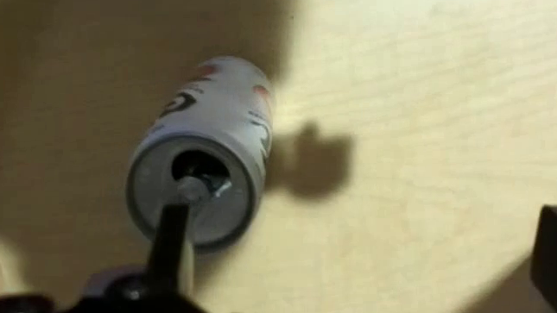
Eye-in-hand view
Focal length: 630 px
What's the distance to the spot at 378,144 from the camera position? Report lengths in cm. 40
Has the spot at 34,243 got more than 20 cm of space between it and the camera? Yep
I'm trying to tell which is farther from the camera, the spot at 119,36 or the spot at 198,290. spot at 198,290
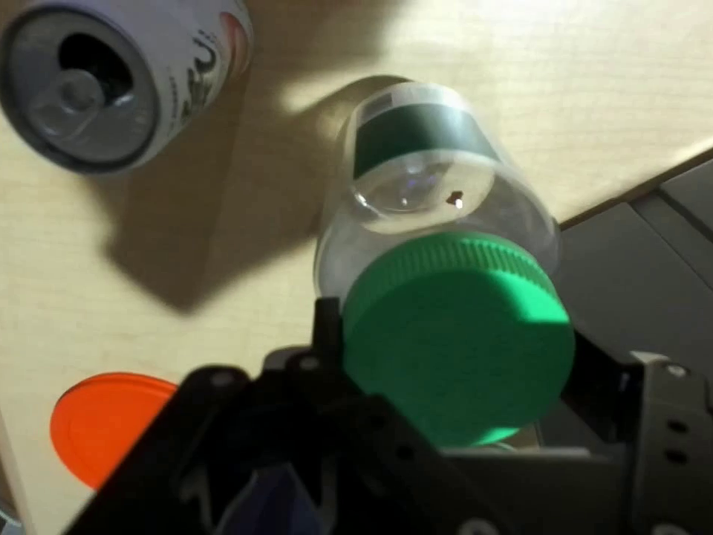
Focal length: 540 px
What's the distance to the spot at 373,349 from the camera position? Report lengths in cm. 14
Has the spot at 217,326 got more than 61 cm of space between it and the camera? Nope
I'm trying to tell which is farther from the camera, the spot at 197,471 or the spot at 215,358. spot at 215,358
